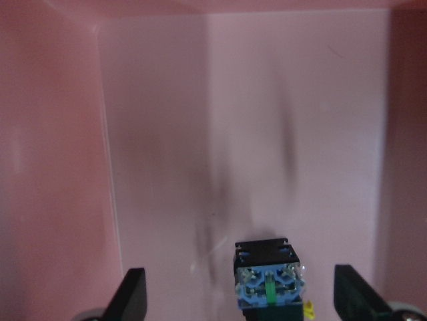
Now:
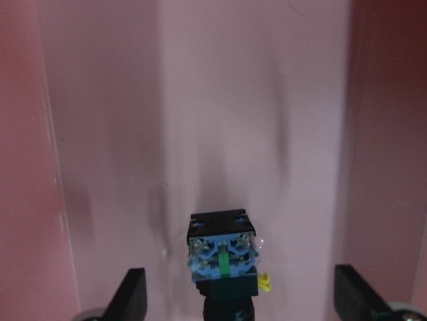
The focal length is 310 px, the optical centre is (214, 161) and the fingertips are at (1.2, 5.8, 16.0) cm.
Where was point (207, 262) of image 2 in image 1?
[254, 291]
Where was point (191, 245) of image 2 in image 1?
[239, 274]
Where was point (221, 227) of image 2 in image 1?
[267, 257]
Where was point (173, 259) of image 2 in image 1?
[217, 285]
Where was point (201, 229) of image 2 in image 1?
[248, 258]
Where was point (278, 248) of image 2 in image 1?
[320, 276]
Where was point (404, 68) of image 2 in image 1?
out of view
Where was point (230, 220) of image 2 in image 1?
[274, 250]
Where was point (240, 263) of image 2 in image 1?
[286, 292]
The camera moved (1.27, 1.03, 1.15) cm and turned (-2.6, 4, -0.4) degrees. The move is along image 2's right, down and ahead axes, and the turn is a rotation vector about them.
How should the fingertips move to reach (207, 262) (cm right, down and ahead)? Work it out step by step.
Match in image 1: (254, 291)
Lens distortion: small
Corrected for the turn = (254, 291) rotated by (2.6, -4, 0.4) degrees = (231, 274)
Disparity in x = 231 - 207 = 24 px
Pixels from centre = 231 - 214 = 17 px
Depth = (focal length × move right - pixels from centre × move ahead) / disparity = (310 × 1.27 - 17 × 1.15) / 24 = (393.7 - 19.55) / 24 = 374.15 / 24 = 15.6 cm
Right of the camera = (x - centre x) × depth / focal length = (207 - 214) × 15.6 / 310 = -0.4 cm
Down from the camera = (y - centre y) × depth / focal length = (262 - 161) × 15.6 / 310 = 5.1 cm
From the fingertips = (right, down, depth) - fingertips = (-0.4, 5.1, 15.6) - (1.2, 5.8, 16.0) = (-1.6, -0.7, -0.4) cm
Between the fingers? yes
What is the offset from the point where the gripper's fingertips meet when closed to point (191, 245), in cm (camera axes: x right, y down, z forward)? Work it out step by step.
Match in image 1: (239, 274)
Lens distortion: small
Corrected for the turn = (239, 274) rotated by (2.6, -4, 0.4) degrees = (216, 258)
Disparity in x = 216 - 191 = 25 px
Pixels from centre = 216 - 214 = 2 px
Depth = (focal length × move right - pixels from centre × move ahead) / disparity = (310 × 1.27 - 2 × 1.15) / 25 = (393.7 - 2.3) / 25 = 391.4 / 25 = 15.7 cm
Right of the camera = (x - centre x) × depth / focal length = (191 - 214) × 15.7 / 310 = -1.2 cm
Down from the camera = (y - centre y) × depth / focal length = (245 - 161) × 15.7 / 310 = 4.3 cm
From the fingertips = (right, down, depth) - fingertips = (-1.2, 4.3, 15.7) - (1.2, 5.8, 16.0) = (-2.4, -1.5, -0.3) cm
Between the fingers? maybe
